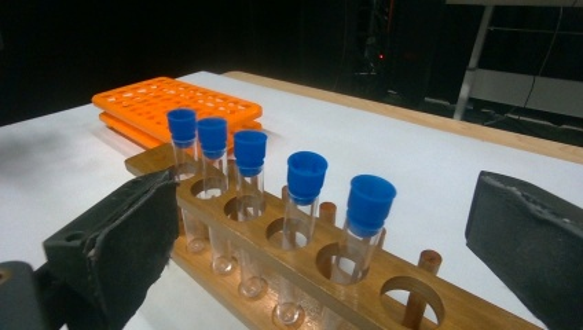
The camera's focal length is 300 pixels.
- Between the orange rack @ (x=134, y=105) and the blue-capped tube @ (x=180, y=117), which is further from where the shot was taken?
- the orange rack
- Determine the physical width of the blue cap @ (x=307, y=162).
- approx. 14 millimetres
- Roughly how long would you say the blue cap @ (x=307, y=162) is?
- approx. 22 millimetres
